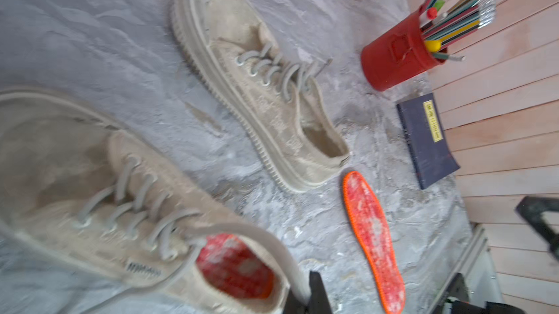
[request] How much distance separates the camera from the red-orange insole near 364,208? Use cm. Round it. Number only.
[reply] 36
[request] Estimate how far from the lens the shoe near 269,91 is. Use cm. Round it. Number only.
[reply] 23
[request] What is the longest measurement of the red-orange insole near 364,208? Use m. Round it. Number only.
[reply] 0.24
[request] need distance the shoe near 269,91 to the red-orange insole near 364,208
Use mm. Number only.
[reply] 232
